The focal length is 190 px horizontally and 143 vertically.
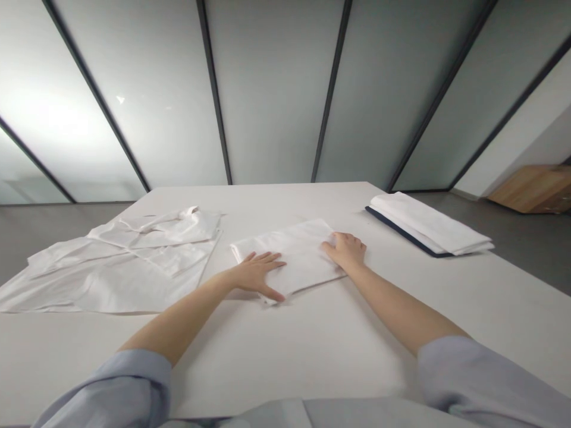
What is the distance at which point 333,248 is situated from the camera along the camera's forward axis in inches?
19.68

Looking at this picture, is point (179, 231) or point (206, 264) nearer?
point (206, 264)

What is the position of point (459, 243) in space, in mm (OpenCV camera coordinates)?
(469, 109, 574)

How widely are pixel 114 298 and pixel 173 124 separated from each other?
6.797 ft

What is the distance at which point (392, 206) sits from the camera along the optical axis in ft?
2.22

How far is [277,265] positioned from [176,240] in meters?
0.32

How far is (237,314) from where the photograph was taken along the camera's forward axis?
0.35m

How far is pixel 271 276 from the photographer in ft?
1.43

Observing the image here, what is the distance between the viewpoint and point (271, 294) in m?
0.37

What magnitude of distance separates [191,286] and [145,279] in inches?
4.65

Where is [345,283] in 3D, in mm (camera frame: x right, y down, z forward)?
(134, 213, 444)

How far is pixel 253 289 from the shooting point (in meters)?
0.36

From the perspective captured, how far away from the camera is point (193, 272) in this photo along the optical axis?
434mm

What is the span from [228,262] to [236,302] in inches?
5.21

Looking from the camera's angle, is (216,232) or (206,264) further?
(216,232)

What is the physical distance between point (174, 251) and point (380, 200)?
0.71 meters

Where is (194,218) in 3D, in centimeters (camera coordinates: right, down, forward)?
(-31.0, 2.3, 58.9)

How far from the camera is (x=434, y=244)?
1.915 feet

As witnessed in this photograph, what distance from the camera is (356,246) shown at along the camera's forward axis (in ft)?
1.68

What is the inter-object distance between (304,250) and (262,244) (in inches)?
4.73
